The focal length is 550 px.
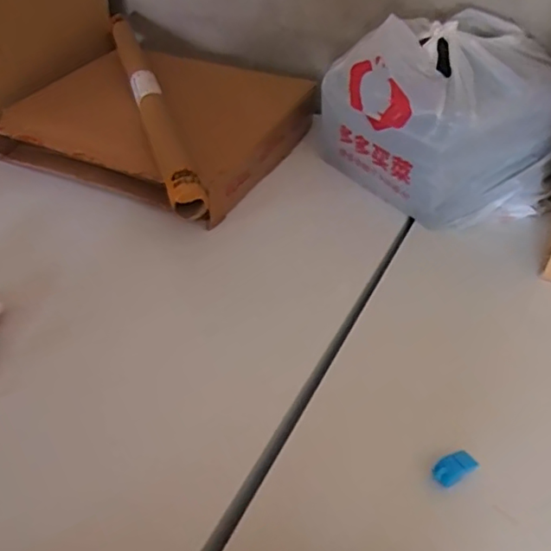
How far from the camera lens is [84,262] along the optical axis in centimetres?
60.6

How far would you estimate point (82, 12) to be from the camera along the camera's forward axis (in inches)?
34.04

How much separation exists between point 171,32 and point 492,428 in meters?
0.847

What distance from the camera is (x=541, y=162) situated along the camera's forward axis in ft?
2.163

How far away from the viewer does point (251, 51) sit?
3.051ft

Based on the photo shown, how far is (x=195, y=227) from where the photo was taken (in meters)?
0.642

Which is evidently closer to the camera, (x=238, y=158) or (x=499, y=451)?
(x=499, y=451)

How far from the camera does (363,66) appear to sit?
2.003 ft

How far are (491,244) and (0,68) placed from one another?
2.278 ft

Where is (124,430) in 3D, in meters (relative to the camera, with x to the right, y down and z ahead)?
(-0.156, 0.159, 0.559)

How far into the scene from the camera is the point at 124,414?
1.828 feet

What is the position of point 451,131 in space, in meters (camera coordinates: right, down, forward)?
(0.171, -0.143, 0.564)

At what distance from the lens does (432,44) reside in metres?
0.628

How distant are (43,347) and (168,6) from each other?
0.743 metres

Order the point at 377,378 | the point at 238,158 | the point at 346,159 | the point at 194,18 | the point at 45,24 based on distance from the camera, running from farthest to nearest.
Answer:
the point at 194,18 → the point at 45,24 → the point at 346,159 → the point at 238,158 → the point at 377,378

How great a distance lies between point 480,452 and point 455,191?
29.1cm

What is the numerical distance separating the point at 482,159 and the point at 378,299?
19.5 centimetres

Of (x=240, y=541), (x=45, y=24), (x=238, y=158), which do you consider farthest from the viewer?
(x=45, y=24)

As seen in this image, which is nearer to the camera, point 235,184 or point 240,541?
point 240,541

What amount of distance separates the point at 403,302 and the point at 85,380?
324 mm

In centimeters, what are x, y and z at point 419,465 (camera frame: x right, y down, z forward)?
(11.0, 14.7, 44.8)

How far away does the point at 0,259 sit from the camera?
2.020ft

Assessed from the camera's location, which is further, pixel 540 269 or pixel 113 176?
pixel 113 176
